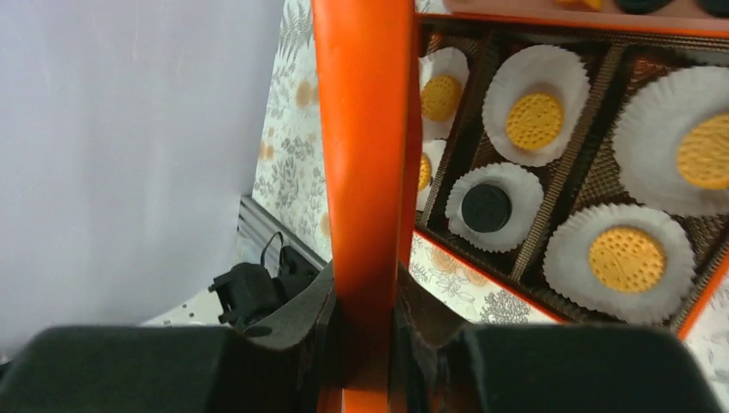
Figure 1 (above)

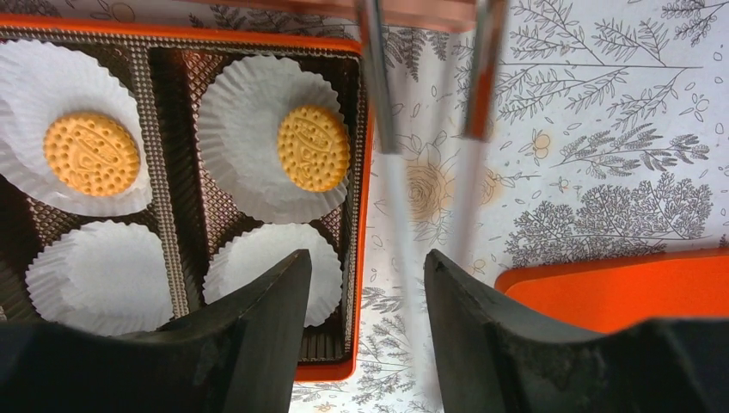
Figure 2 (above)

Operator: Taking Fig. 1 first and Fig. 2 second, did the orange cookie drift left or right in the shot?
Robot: left
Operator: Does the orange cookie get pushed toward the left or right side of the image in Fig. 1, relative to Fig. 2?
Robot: right
